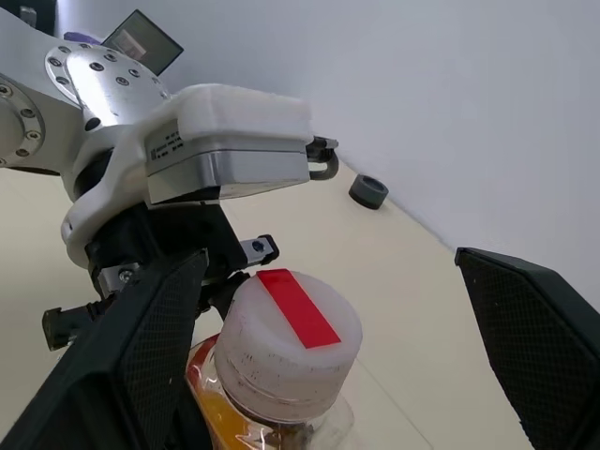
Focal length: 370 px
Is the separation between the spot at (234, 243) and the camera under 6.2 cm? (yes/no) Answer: no
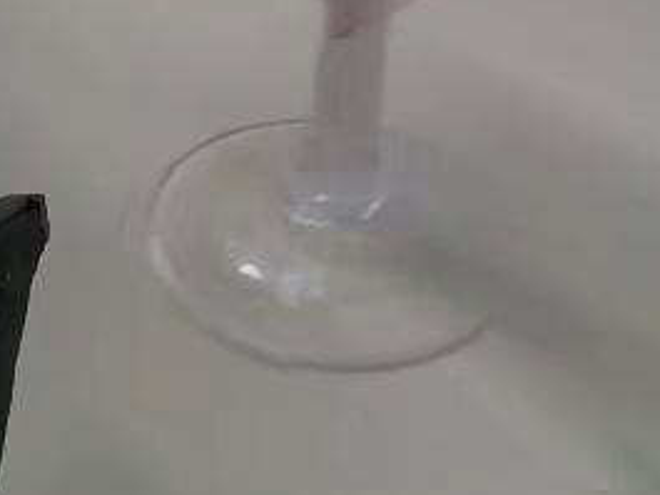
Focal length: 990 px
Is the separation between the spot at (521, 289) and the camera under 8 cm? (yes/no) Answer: no
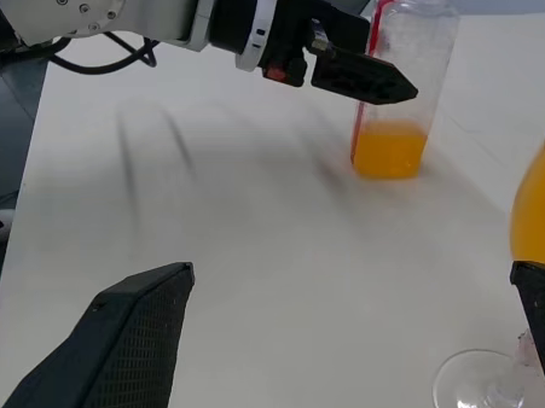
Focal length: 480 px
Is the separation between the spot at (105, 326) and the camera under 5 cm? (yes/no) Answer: no
